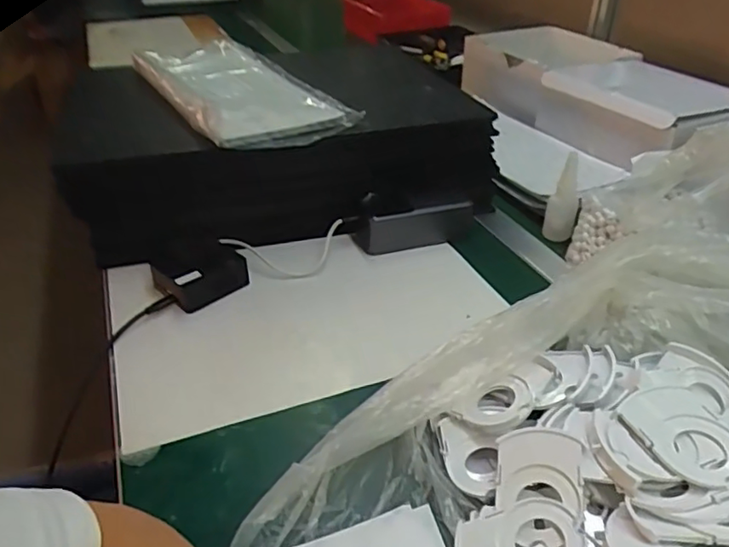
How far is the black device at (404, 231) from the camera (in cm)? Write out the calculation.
Endpoints: (352, 239), (473, 219)
True span ≈ 14.7 cm
Apparent span = sqrt((473 - 352)^2 + (239 - 219)^2) = 123 px
Focal length ≈ 590 px
Depth = focal length * true span / apparent span = 590 * 14.7 / 123 = 70.5 cm
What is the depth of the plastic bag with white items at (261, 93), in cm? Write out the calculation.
Endpoints: (132, 55), (363, 115)
True span ≈ 29.7 cm
Apparent span = sqrt((363 - 132)^2 + (115 - 55)^2) = 239 px
Depth = focal length * true span / apparent span = 590 * 29.7 / 239 = 73.3 cm
